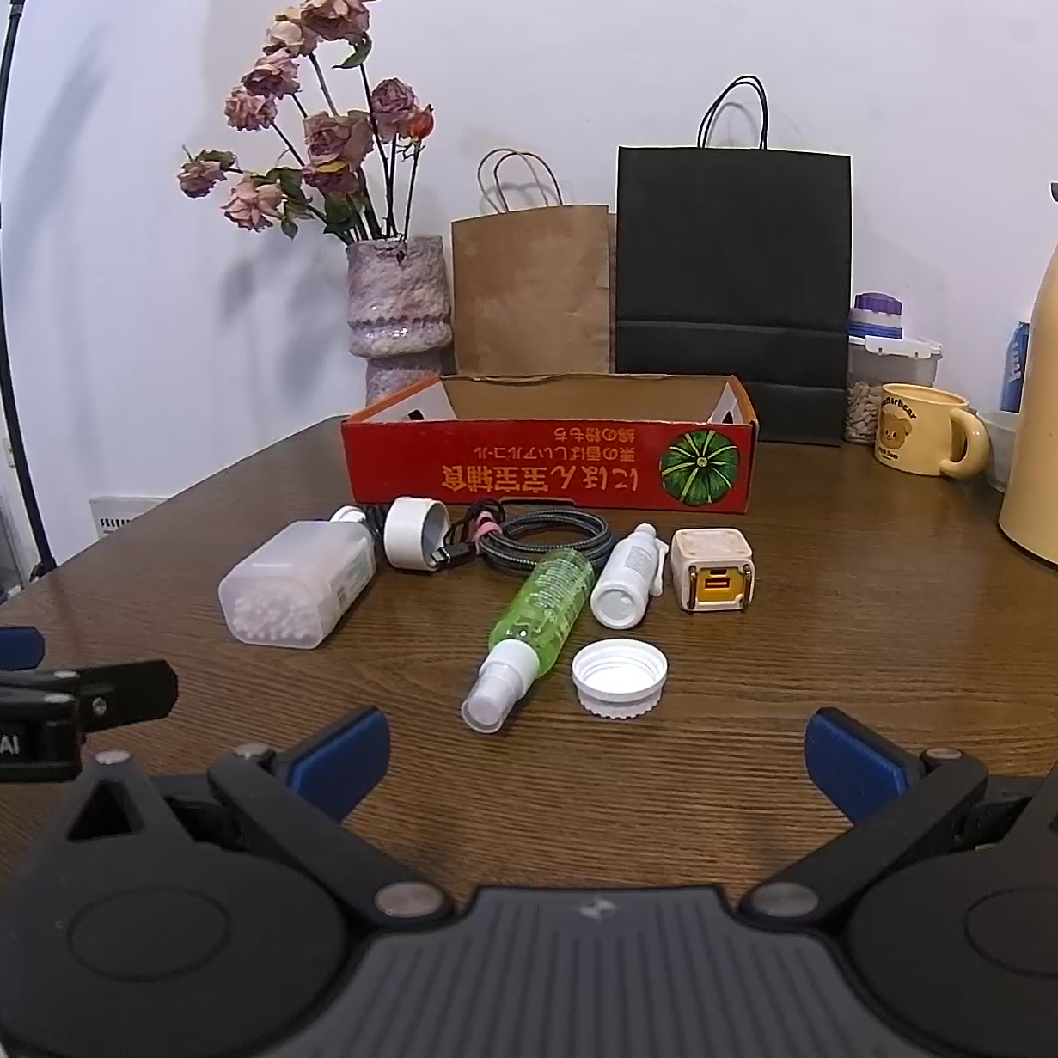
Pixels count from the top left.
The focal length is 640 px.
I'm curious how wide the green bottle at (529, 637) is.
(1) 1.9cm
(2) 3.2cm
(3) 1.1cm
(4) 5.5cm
(2)
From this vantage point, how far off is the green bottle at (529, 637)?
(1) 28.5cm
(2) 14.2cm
(1)
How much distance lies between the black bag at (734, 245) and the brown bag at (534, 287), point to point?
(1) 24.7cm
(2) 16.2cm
(1)
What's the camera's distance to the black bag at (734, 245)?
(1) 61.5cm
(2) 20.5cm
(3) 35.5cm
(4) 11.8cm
(1)
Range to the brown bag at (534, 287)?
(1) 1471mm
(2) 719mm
(2)
